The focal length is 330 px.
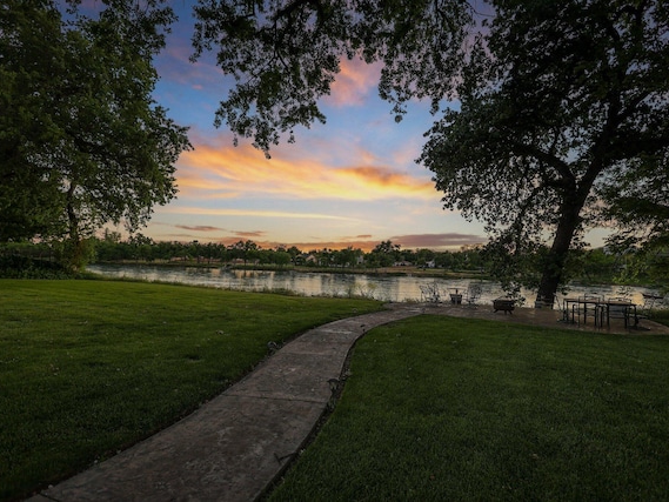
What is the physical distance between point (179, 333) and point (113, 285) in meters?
17.9

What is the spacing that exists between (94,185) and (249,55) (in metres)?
4.57

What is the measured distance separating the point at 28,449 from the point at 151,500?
1.58 meters

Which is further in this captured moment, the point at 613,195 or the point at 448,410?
the point at 613,195

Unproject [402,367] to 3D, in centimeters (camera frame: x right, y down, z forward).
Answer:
(121, 205, 580)

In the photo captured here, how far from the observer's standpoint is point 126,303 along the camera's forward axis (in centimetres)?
1313

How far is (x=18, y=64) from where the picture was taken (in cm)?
587

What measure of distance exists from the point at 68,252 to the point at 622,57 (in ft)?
55.0

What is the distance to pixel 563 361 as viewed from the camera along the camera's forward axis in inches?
244

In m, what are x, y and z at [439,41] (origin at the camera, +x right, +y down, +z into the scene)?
(2.59, -5.13, 8.05)

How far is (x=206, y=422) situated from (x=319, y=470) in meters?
1.53

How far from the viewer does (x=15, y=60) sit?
19.4ft

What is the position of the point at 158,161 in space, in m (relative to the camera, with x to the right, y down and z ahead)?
(-3.78, -1.92, 7.36)

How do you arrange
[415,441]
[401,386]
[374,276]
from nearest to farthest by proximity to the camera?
[415,441], [401,386], [374,276]

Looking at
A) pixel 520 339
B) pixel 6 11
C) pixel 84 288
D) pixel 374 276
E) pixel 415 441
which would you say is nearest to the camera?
pixel 415 441

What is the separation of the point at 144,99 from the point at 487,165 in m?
11.6

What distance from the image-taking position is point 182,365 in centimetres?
569

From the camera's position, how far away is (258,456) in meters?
3.02

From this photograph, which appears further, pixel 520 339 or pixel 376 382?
pixel 520 339

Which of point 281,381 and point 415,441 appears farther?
point 281,381

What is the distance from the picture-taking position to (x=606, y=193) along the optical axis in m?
11.6

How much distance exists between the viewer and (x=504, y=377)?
5.26m

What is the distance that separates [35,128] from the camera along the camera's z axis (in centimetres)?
528
